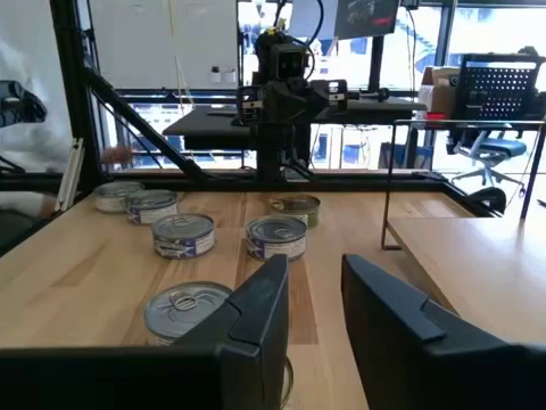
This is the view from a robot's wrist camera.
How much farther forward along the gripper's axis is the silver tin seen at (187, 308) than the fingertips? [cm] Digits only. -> 19.4
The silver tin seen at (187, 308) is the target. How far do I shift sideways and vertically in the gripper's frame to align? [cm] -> 10.2 to the left; 15.5 down
